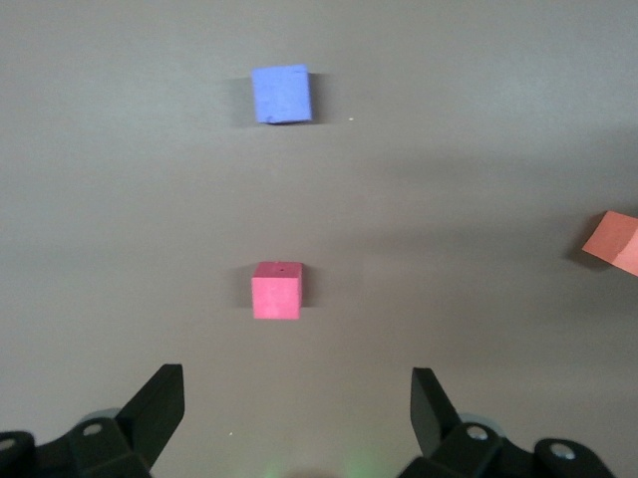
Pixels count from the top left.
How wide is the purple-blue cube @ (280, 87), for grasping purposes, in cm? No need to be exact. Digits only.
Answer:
6
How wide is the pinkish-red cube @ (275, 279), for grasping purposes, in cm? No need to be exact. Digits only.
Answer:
6
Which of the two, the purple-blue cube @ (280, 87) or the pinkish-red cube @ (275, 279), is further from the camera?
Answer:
pinkish-red cube
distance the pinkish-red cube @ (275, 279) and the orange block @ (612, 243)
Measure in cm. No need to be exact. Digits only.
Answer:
43
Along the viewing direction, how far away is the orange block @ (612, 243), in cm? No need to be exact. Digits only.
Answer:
49
